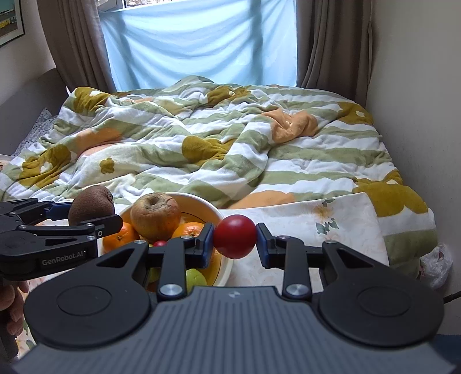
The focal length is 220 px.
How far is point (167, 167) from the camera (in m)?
0.699
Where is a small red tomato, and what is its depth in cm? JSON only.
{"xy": [235, 236], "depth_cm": 12.6}
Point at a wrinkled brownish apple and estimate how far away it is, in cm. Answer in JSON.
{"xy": [156, 215], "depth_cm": 25.6}
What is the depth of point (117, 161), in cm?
68.2
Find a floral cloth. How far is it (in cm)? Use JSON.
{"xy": [316, 225], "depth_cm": 30.3}
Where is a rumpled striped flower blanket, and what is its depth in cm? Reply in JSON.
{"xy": [215, 143], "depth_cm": 71.8}
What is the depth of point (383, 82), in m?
0.810
